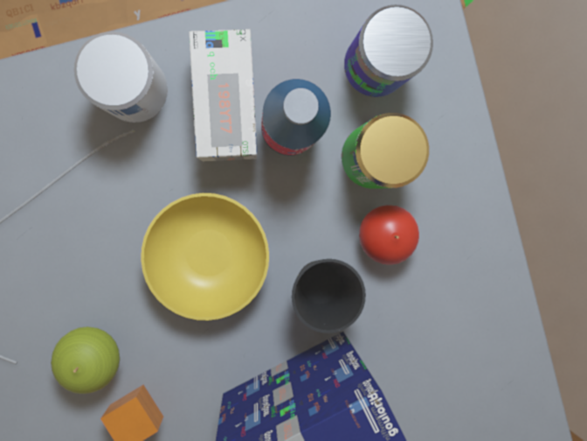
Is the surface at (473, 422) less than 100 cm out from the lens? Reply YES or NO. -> YES
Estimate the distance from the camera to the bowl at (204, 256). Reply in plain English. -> 70.1 cm or so.
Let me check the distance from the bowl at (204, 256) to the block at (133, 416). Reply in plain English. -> Around 18.8 cm, point to point.
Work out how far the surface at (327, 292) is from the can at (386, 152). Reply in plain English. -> About 19.3 cm apart.
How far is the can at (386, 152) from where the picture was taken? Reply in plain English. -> Its depth is about 60.3 cm.
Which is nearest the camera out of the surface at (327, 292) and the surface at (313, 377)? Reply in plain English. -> The nearer one is the surface at (313, 377).
